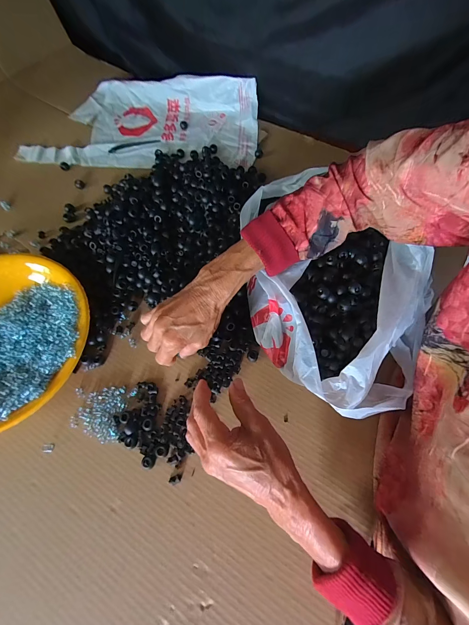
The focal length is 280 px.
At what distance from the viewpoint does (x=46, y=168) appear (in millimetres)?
535

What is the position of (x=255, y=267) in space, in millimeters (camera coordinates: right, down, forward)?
(23, -50, 308)

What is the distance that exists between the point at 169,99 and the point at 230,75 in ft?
0.465

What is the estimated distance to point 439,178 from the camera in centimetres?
22.5

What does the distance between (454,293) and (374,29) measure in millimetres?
453

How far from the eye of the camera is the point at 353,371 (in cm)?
28.1

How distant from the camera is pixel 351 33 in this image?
434 mm

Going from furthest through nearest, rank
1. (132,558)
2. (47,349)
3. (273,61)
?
1. (273,61)
2. (47,349)
3. (132,558)

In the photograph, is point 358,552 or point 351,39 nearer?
point 358,552

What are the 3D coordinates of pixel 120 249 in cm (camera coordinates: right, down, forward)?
(-17.3, -9.6, 42.4)

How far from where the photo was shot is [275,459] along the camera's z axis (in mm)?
238

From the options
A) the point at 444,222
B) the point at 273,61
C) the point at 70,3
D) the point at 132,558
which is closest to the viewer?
the point at 444,222

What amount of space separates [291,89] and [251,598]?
0.766m

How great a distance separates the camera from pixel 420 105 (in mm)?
436

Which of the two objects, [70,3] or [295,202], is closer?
[295,202]

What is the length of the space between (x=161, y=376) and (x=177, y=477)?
121mm

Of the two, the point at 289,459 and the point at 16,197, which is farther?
the point at 16,197

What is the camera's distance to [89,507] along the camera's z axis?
315 millimetres

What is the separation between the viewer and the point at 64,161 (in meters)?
0.528

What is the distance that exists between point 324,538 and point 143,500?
203 millimetres

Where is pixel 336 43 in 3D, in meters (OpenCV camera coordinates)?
(0.163, -0.428, 0.445)

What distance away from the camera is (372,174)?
0.269 meters

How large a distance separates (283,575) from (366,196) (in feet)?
1.293
